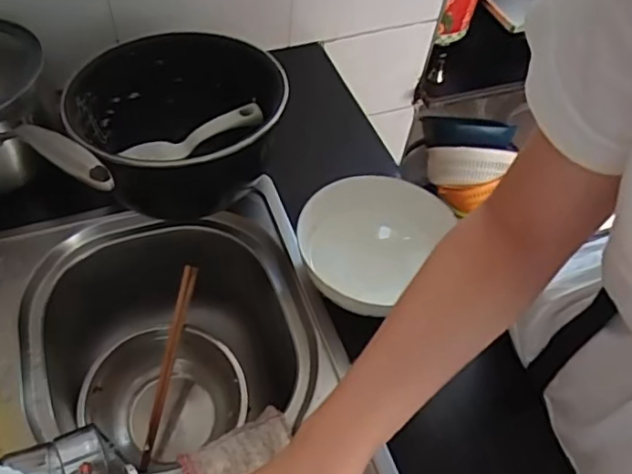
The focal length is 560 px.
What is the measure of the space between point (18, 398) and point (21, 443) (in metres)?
0.04

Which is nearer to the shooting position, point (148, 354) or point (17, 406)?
point (17, 406)

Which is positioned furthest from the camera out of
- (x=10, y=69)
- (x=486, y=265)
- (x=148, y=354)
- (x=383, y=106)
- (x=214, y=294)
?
(x=383, y=106)

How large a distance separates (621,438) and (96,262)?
522 mm

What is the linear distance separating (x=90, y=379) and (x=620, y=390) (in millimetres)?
520

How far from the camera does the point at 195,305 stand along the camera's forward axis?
730mm

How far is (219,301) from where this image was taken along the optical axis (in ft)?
2.44

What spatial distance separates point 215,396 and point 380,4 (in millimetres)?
665

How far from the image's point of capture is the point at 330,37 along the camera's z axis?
2.907ft

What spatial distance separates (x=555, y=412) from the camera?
50.2 centimetres

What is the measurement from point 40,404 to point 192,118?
1.211ft

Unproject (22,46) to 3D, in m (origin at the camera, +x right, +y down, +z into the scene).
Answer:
(-0.328, -0.212, 0.588)

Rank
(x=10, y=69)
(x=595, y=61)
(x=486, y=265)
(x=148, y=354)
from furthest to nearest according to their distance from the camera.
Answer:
(x=148, y=354), (x=10, y=69), (x=486, y=265), (x=595, y=61)

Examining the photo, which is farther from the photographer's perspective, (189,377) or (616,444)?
(189,377)

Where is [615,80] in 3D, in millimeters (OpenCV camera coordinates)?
(133, -71, 292)

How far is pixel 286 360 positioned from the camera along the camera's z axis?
798 millimetres

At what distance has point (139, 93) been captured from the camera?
26.64 inches

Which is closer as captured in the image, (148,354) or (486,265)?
(486,265)

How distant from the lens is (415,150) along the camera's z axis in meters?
1.56

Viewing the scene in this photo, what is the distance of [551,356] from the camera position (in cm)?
51.4

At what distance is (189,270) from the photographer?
0.67 m

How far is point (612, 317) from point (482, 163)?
921mm

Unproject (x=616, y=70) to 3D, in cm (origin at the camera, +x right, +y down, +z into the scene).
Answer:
(13.3, -7.5, 29.2)
